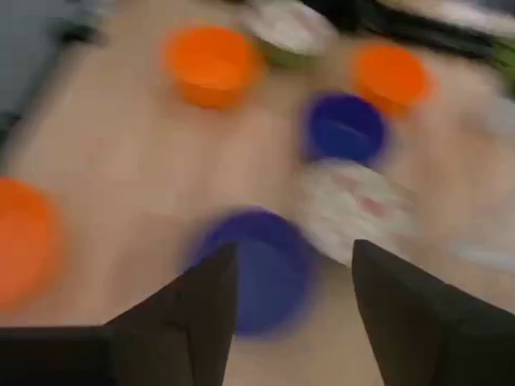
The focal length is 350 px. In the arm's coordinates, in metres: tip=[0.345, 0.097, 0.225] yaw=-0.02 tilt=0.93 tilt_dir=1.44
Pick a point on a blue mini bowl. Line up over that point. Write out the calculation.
Blue mini bowl: at (275, 256)
Spot straight below the gripper: (238, 359)
Gap right in the image ≈ 0.033 m
Gap up in the image ≈ 0.098 m
Image right, in the arm's axes = (cos(yaw), sin(yaw)) = (cos(-0.02), sin(-0.02)) = (1.000, -0.020)
Image up, in the arm's axes = (-sin(yaw), cos(yaw)) = (0.020, 1.000)
Move = gap right × image right + gap up × image up = 0.033 × (1.000, -0.020) + 0.098 × (0.020, 1.000) = (0.035, 0.097) m
New position = tip + move = (0.345, 0.097) + (0.035, 0.097) = (0.380, 0.194) m
Distance to move = √(0.035² + 0.097²) = 0.103 m
Lined up before the move (within 0.02 m)? 0.103 ≥ 0.02, so no
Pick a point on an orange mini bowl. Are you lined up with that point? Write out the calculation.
Orange mini bowl: at (212, 58)
Spot straight below the gripper: (238, 359)
Gap right in the image ≈ -0.055 m
Gap up in the image ≈ 0.374 m
Image right, in the arm's axes = (cos(yaw), sin(yaw)) = (cos(-0.02), sin(-0.02)) = (1.000, -0.020)
Image up, in the arm's axes = (-sin(yaw), cos(yaw)) = (0.020, 1.000)
Move = gap right × image right + gap up × image up = -0.055 × (1.000, -0.020) + 0.374 × (0.020, 1.000) = (-0.048, 0.375) m
New position = tip + move = (0.345, 0.097) + (-0.048, 0.375) = (0.297, 0.472) m
Distance to move = √((-0.048)² + 0.375²) = 0.378 m
Lined up (within 0.02 m)? 0.378 ≥ 0.02, so no
